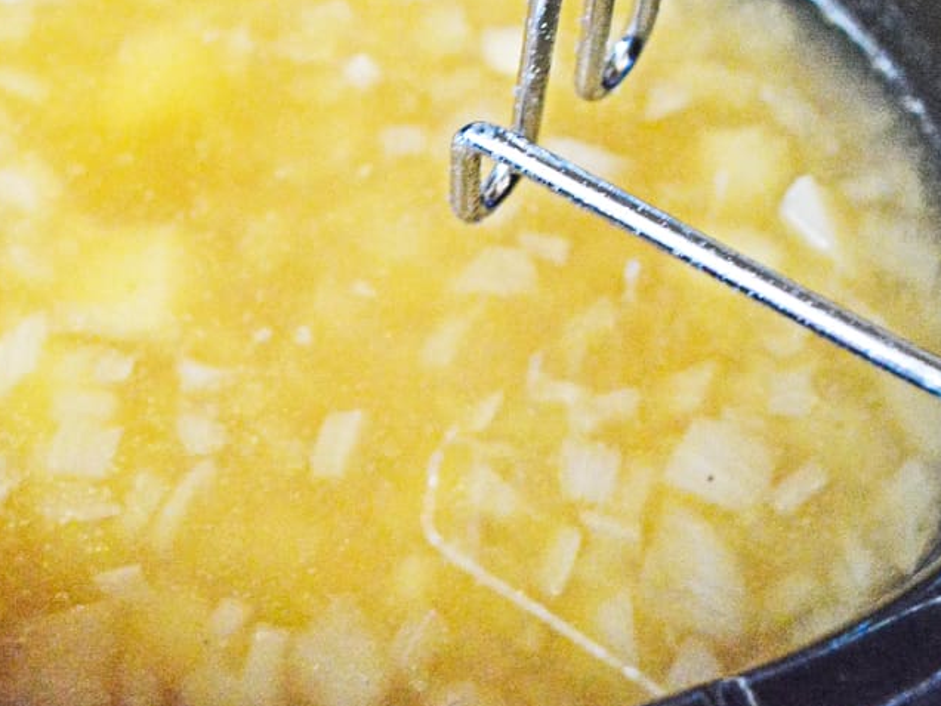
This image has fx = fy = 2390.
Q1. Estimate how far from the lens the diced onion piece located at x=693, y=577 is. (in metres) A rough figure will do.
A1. roughly 0.31 m

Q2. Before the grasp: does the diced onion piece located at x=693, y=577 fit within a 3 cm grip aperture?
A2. yes

